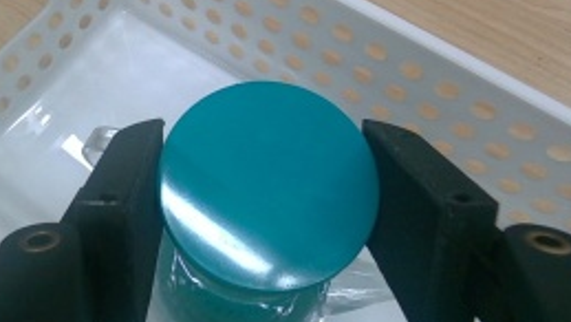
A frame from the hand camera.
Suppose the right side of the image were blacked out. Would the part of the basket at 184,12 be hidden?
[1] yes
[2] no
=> 2
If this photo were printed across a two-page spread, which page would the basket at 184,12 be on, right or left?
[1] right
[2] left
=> 2
